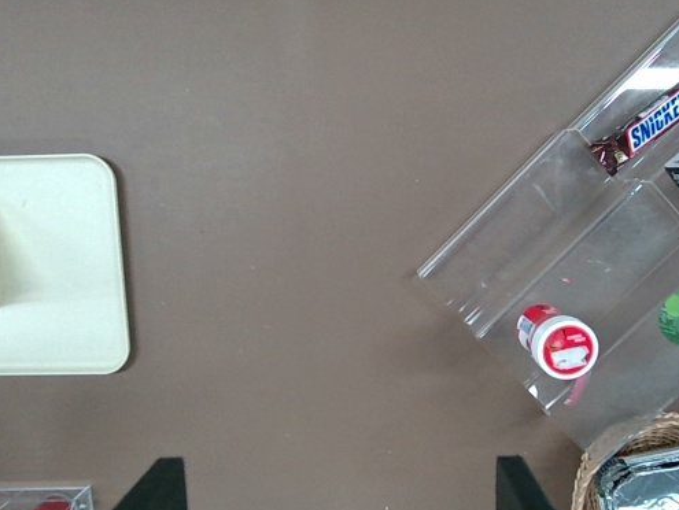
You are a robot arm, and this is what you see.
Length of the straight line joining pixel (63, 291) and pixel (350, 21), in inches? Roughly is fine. ~18 inches
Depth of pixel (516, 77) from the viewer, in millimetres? ~581 millimetres
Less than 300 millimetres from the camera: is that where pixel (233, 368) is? no
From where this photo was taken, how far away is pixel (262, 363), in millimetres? ~646 millimetres
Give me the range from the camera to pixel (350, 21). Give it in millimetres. ~593 millimetres
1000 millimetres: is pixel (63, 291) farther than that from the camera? no
